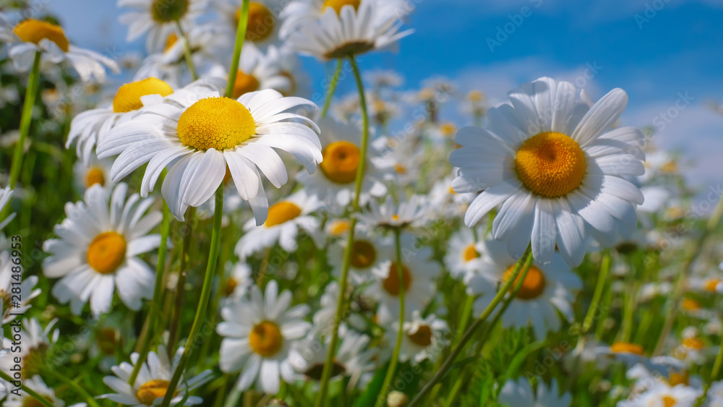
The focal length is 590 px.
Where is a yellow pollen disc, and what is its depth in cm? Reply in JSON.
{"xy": [215, 124], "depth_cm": 12.9}
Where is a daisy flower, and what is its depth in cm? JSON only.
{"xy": [215, 145], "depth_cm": 12.9}
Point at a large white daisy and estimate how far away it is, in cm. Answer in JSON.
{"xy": [551, 170], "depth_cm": 14.5}
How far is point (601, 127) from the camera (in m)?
0.149
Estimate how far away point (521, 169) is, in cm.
14.8
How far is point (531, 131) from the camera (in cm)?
15.3
